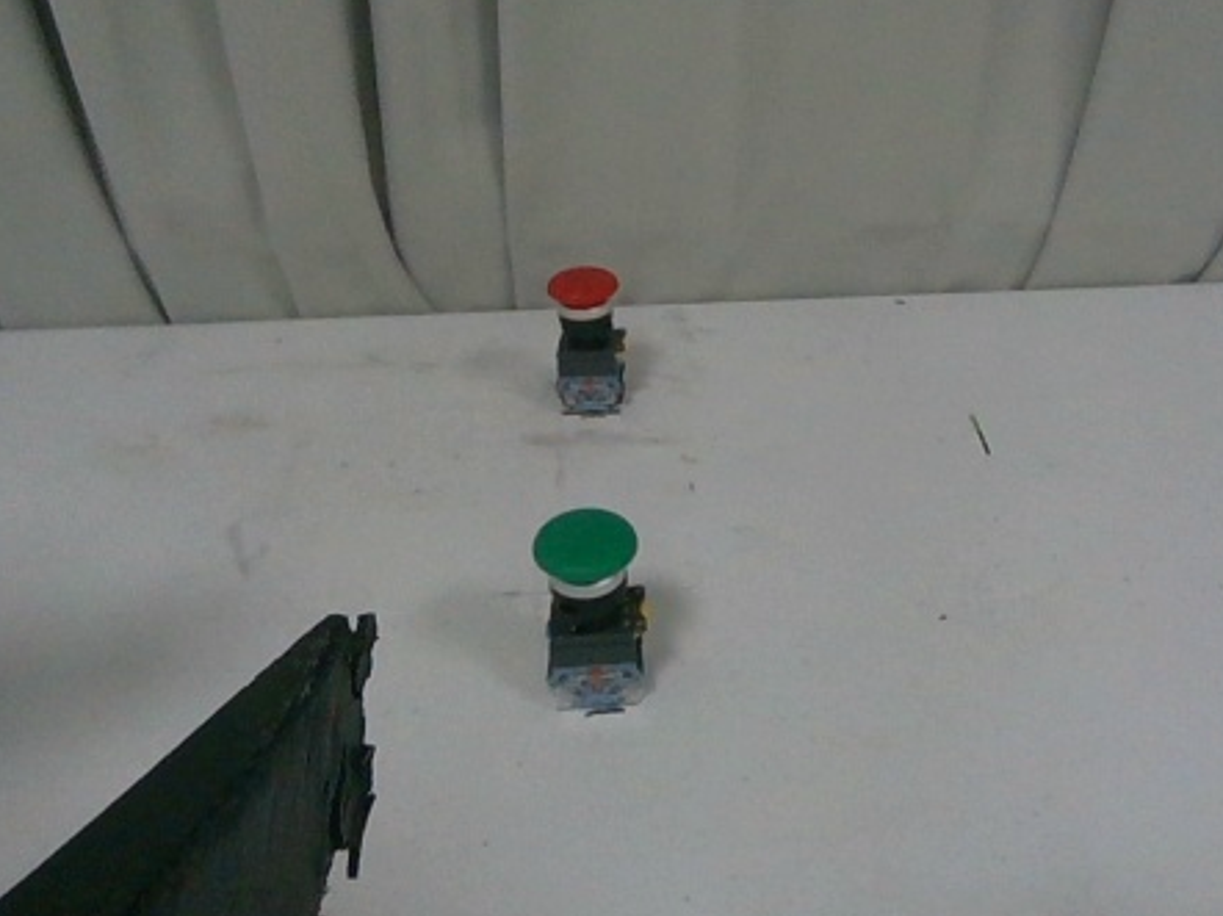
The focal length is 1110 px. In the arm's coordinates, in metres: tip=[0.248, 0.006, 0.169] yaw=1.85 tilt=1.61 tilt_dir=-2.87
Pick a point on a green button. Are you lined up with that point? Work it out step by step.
Green button: at (585, 546)
Spot straight below the gripper: below the image
Offset right in the image ≈ -0.049 m
Offset up in the image ≈ 0.248 m
Image right, in the arm's axes = (cos(yaw), sin(yaw)) = (cos(1.85), sin(1.85)) = (-0.276, 0.961)
Image up, in the arm's axes = (-sin(yaw), cos(yaw)) = (-0.961, -0.276)
Move = offset right × image right + offset up × image up = -0.049 × (-0.276, 0.961) + 0.248 × (-0.961, -0.276) = (-0.225, -0.116) m
Target = tip + move = (0.248, 0.006) + (-0.225, -0.116) = (0.023, -0.110) m
Distance to move = √((-0.225)² + (-0.116)²) = 0.253 m
Lined up (within 0.02 m)? 0.253 ≥ 0.02, so no
